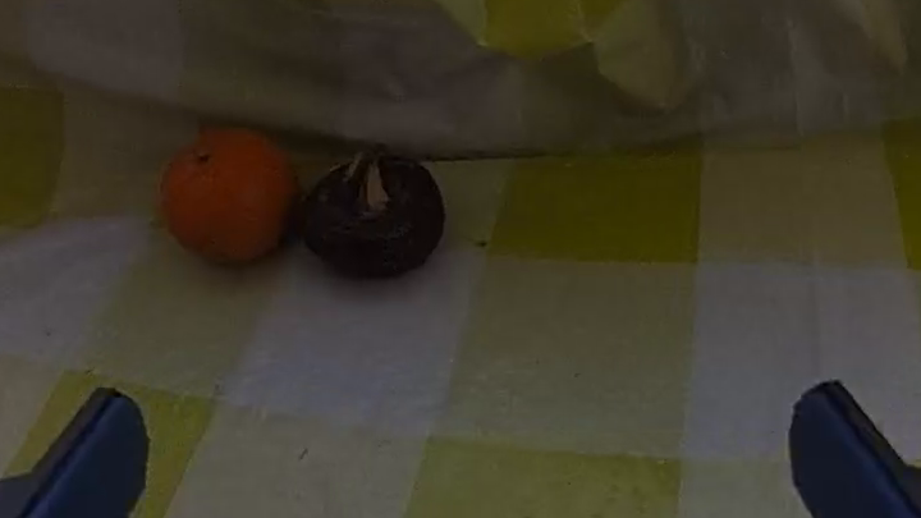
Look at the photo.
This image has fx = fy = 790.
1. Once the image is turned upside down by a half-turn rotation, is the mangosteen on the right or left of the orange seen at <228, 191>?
Left
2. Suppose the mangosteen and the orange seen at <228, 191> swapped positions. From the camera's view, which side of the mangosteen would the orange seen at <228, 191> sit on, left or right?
Right
